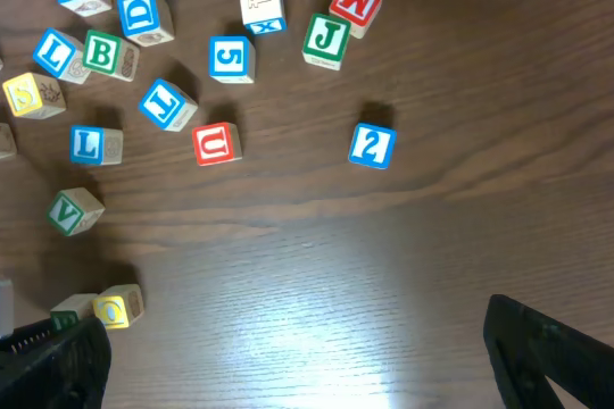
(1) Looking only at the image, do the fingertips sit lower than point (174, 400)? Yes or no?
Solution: no
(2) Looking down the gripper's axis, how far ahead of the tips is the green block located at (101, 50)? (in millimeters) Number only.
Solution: 245
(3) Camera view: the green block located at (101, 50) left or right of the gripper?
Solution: left
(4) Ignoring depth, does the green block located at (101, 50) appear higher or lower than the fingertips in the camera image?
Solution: higher
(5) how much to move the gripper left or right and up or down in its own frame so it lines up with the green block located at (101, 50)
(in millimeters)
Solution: 148 to the left and 60 up
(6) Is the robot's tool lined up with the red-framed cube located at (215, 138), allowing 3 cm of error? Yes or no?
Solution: no
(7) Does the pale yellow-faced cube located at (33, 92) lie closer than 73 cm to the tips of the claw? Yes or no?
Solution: yes
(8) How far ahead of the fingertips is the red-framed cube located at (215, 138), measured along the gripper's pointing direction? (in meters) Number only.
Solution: 0.214
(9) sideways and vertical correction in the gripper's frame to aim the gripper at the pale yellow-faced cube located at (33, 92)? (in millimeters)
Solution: 212 to the left and 28 up
